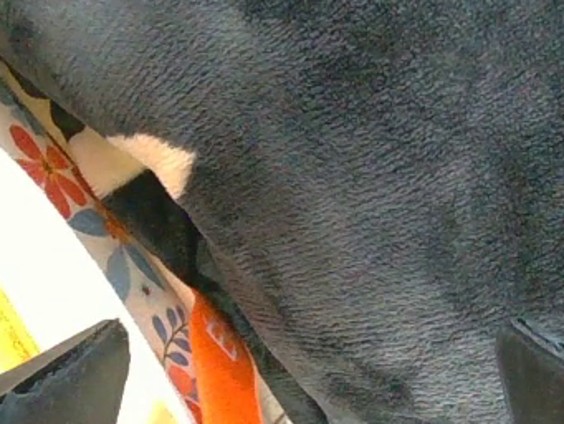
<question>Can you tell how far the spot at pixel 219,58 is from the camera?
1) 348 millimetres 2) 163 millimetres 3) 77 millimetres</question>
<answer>2)</answer>
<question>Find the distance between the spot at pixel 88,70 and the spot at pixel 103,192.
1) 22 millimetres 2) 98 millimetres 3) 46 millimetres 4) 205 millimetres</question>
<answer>2)</answer>
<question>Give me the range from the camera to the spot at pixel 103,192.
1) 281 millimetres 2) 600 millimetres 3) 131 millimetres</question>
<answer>1)</answer>
